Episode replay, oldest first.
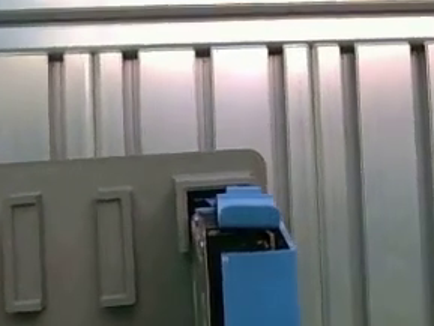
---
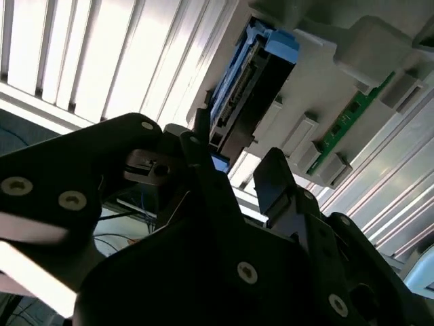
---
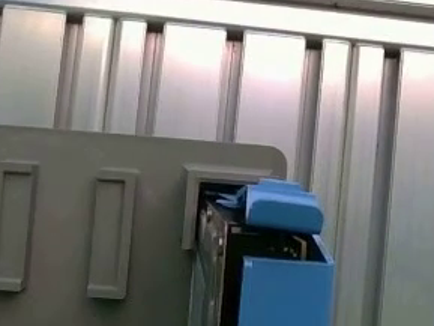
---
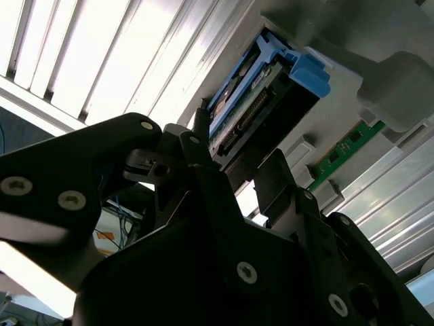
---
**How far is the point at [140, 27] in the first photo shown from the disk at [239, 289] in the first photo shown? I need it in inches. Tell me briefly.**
7.8 in

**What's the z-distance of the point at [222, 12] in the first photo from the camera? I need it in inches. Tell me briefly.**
12.8 in from the camera.

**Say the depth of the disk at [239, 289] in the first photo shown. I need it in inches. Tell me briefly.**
It's 6.3 in away.

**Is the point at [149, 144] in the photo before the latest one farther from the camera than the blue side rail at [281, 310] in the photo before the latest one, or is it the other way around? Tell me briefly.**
That's the point at [149, 144] in the photo before the latest one.

